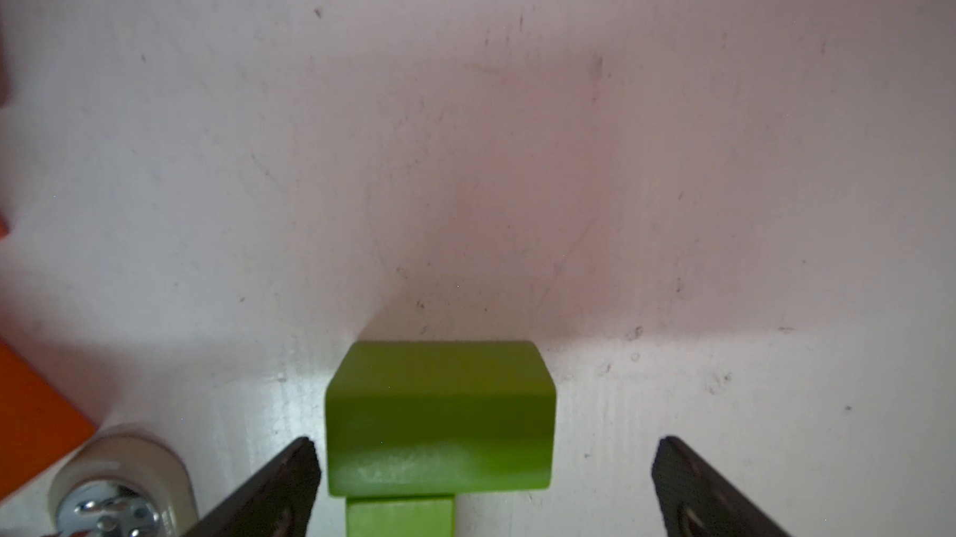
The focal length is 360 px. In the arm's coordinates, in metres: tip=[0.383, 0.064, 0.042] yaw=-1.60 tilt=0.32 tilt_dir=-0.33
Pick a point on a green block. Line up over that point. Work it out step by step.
Green block: pixel (439, 415)
Spot straight below the gripper: (493, 451)
Gap right in the image ≈ -0.015 m
Gap up in the image ≈ 0.011 m
Image right, in the arm's axes = (cos(yaw), sin(yaw)) = (cos(-1.60), sin(-1.60)) = (-0.029, -1.000)
Image up, in the arm's axes = (-sin(yaw), cos(yaw)) = (1.000, -0.029)
Move = gap right × image right + gap up × image up = -0.015 × (-0.029, -1.000) + 0.011 × (1.000, -0.029) = (0.011, 0.015) m
Target = tip + move = (0.383, 0.064) + (0.011, 0.015) = (0.394, 0.079) m
Distance to move = √(0.011² + 0.015²) = 0.019 m
Already lined up (within 0.02 m)? 0.019 < 0.02, so yes
